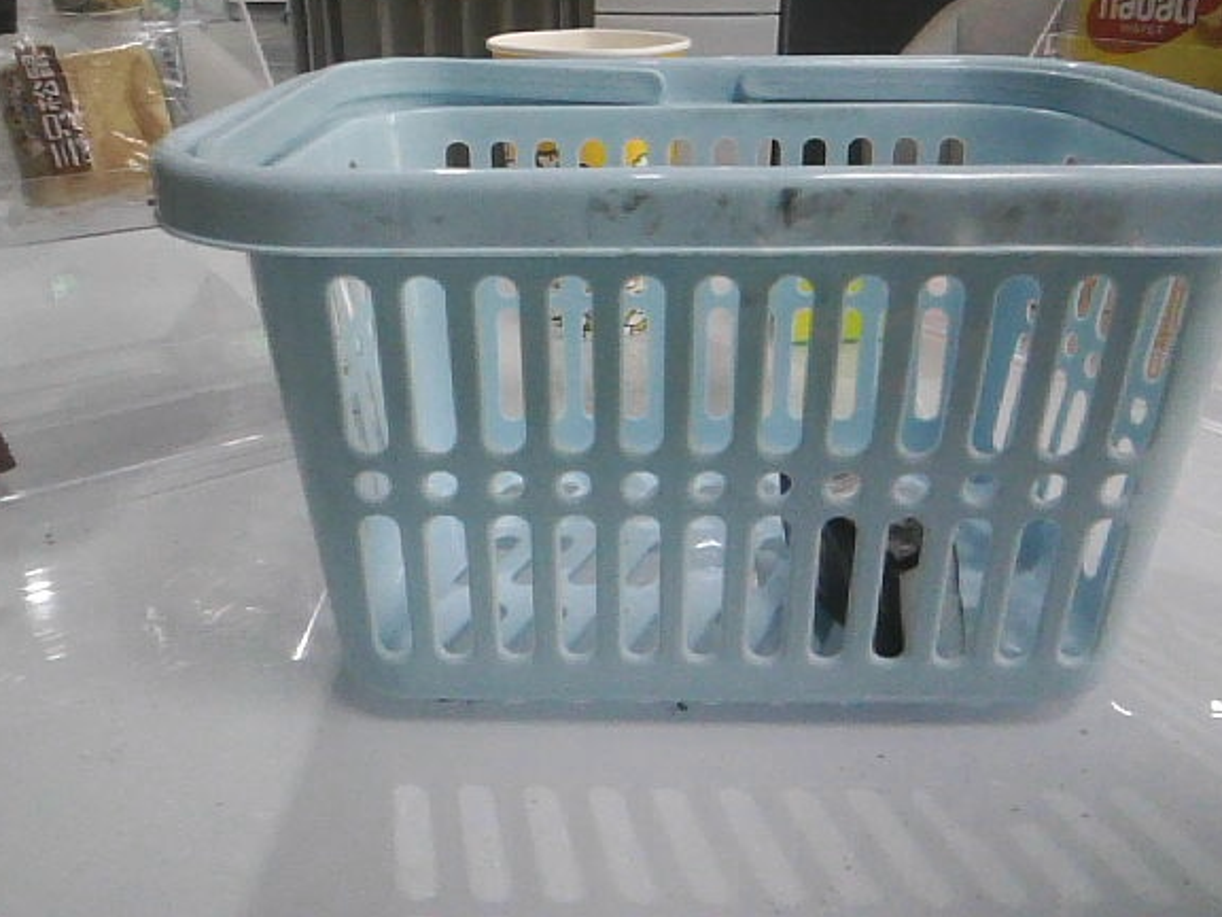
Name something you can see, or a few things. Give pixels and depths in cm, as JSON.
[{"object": "dark tissue pack", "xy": [887, 639], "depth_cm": 32.6}, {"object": "grey armchair", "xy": [1036, 20], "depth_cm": 165.7}, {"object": "yellow popcorn paper cup", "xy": [567, 41], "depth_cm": 67.7}, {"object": "yellow nabati wafer box", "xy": [1208, 9], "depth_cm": 59.1}]
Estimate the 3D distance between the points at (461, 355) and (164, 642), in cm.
18.9
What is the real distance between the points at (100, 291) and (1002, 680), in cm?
66.8
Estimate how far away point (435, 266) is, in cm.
26.7
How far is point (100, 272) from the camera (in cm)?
79.3
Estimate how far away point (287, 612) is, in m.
0.40
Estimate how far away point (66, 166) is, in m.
0.52
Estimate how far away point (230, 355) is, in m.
0.63
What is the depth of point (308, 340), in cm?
28.0
